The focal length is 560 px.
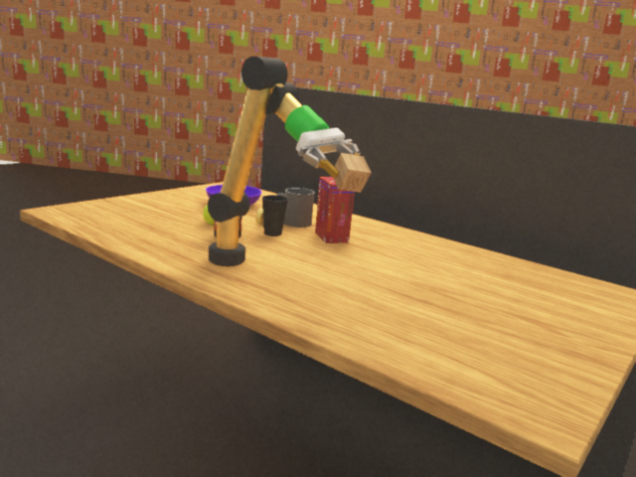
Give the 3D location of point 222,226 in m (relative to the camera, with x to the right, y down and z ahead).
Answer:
(-0.208, -0.027, 1.206)

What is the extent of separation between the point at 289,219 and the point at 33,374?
114.1 centimetres

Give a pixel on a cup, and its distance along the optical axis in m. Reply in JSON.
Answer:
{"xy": [273, 214], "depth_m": 1.433}

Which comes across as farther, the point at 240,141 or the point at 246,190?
the point at 246,190

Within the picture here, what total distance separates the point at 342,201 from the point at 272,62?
17.61 inches

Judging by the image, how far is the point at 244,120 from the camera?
1113 mm

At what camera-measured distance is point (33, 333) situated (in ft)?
7.335

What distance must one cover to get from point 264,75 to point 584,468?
1.443 metres

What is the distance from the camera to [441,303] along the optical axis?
44.00 inches

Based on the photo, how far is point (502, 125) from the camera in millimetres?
1597

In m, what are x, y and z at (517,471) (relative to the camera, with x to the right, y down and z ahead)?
(0.602, 0.704, 1.679)

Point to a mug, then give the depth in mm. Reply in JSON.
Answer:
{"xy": [298, 207], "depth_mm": 1541}

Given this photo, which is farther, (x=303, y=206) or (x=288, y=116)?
(x=303, y=206)

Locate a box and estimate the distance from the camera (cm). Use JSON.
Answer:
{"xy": [333, 212], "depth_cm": 141.7}

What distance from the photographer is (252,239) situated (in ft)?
4.643

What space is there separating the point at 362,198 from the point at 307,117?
90.2 centimetres

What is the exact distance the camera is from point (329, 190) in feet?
4.609

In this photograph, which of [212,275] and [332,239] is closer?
[212,275]

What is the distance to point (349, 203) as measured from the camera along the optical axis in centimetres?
142.3

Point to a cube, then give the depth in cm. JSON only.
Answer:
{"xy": [352, 172], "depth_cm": 100.1}

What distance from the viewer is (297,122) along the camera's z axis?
3.492 ft
